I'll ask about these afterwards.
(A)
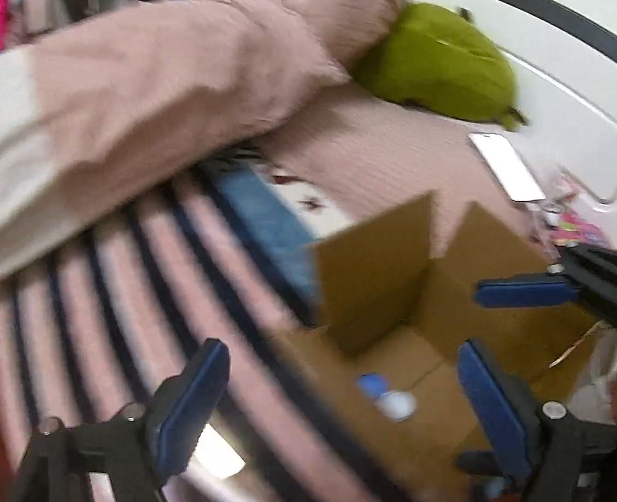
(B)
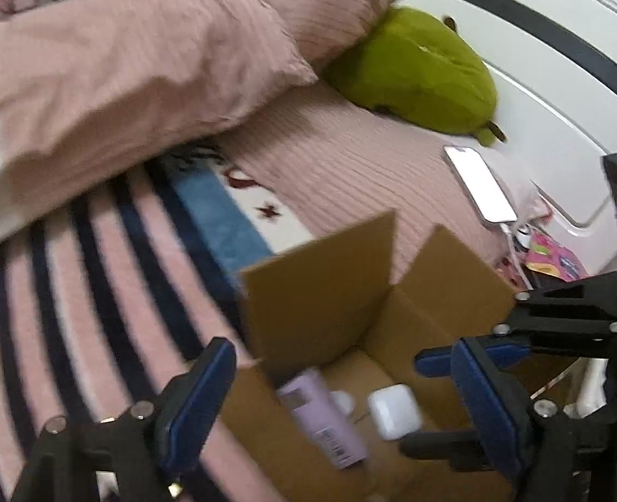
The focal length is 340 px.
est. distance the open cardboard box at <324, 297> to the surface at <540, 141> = 0.570 meters
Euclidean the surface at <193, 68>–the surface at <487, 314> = 0.422 meters
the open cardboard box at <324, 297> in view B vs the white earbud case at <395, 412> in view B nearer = The open cardboard box
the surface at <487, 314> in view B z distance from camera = 0.215 meters
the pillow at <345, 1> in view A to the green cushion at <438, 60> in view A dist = 0.194 meters
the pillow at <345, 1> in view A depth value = 0.417 meters
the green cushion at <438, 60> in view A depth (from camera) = 0.489 meters
